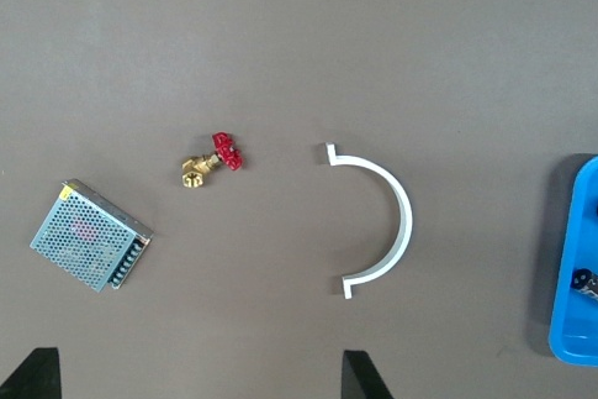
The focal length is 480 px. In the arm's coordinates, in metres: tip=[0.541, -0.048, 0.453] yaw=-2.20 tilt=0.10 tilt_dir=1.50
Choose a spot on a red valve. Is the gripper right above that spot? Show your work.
Red valve: at (228, 152)
Going straight down, the gripper lands at: (253, 193)
Offset right in the picture: about -0.027 m
Offset up in the picture: about 0.054 m
Picture right, in the arm's axes = (cos(yaw), sin(yaw)) = (cos(-2.20), sin(-2.20)) = (-0.589, -0.808)
Picture up, in the arm's axes = (-sin(yaw), cos(yaw)) = (0.808, -0.589)
Move = offset right * picture right + offset up * picture up = -0.027 * (-0.589, -0.808) + 0.054 * (0.808, -0.589) = (0.060, -0.010) m
Target = tip + move = (0.541, -0.048) + (0.060, -0.010) = (0.601, -0.058) m
Length of the move = sqrt(0.060^2 + (-0.010)^2) = 0.061 m
Lined up (within 0.02 m)? 0.061 >= 0.02, so no
